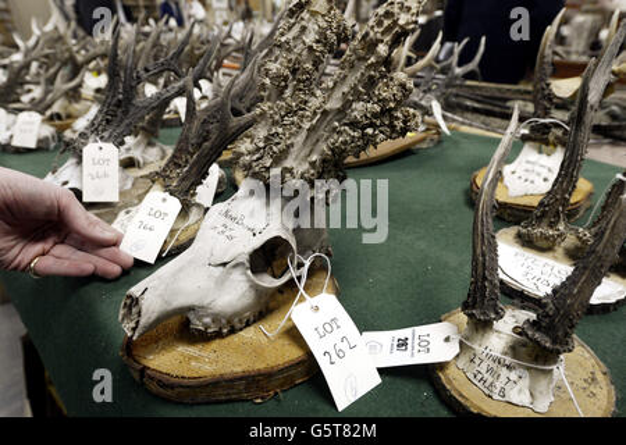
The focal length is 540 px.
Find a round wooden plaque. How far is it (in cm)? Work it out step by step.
Pixel: (227, 356)
Opposite edges: (135, 376), (335, 292)
Apparent span = √((335 - 135)² + (376 - 292)²) = 217 px
True span ≈ 17.7 cm
Distance from the camera = focal length × true span / apparent span = 540 × 17.7 / 217 = 44.0 cm
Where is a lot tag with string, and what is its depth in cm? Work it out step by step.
Pixel: (333, 341)
Opposite edges: (290, 259), (359, 397)
Apparent span = √((359 - 290)² + (397 - 259)²) = 154 px
True span ≈ 12.8 cm
Distance from the camera = focal length × true span / apparent span = 540 × 12.8 / 154 = 44.9 cm
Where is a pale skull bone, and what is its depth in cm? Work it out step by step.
Pixel: (221, 267)
Opposite edges: (127, 333), (294, 219)
Apparent span = √((294 - 127)² + (333 - 219)²) = 202 px
True span ≈ 17.0 cm
Distance from the camera = focal length × true span / apparent span = 540 × 17.0 / 202 = 45.4 cm
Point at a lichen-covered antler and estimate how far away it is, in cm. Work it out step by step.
Pixel: (487, 241)
Opposite edges: (479, 319), (515, 107)
Apparent span = √((515 - 479)² + (319 - 107)²) = 215 px
True span ≈ 17.2 cm
Distance from the camera = focal length × true span / apparent span = 540 × 17.2 / 215 = 43.2 cm
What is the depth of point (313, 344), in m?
0.44
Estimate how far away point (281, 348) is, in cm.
45.3
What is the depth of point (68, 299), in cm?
58.7
